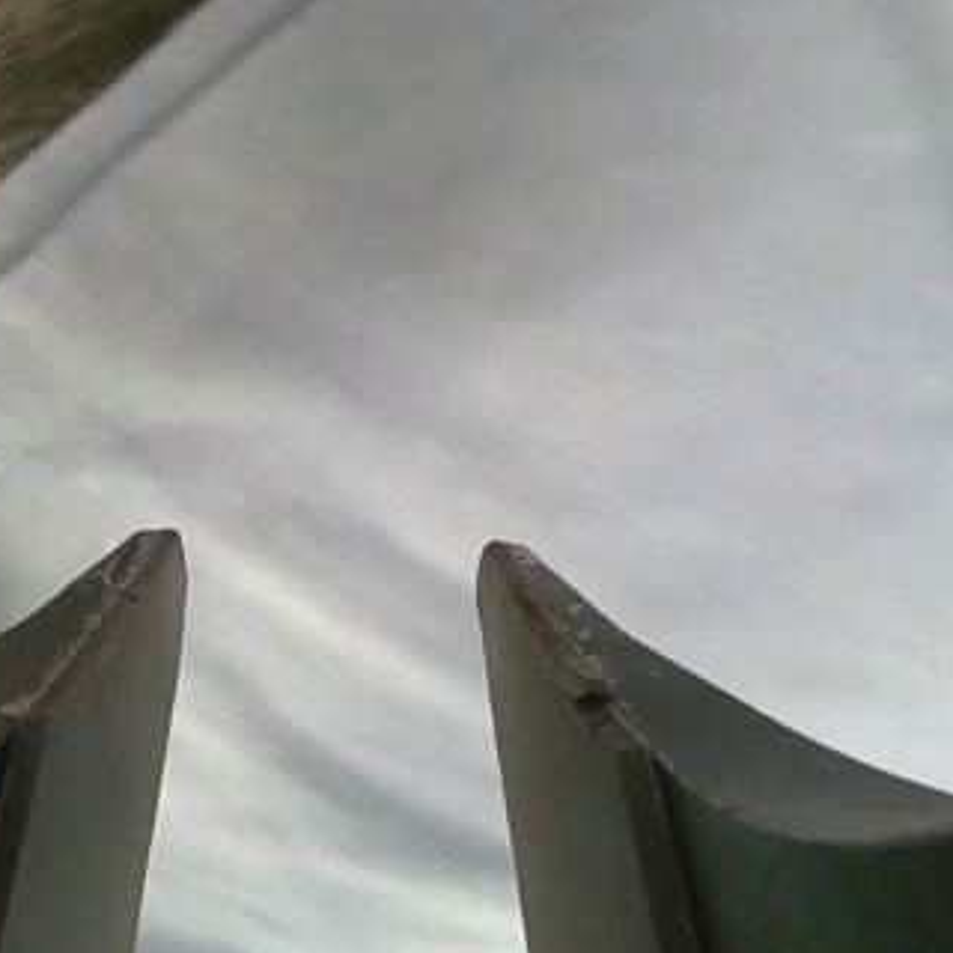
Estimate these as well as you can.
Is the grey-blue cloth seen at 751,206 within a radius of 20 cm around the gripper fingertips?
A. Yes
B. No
A
